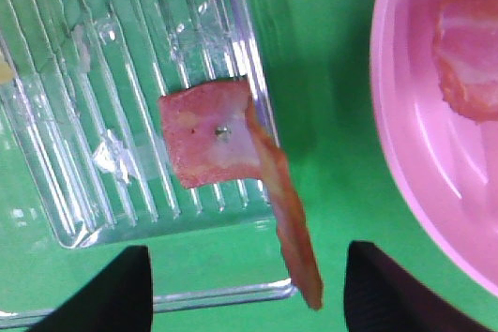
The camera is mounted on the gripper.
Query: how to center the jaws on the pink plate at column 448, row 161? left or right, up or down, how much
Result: 3.0 inches to the right, 0.4 inches up.
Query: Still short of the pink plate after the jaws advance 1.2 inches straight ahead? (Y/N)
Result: Y.
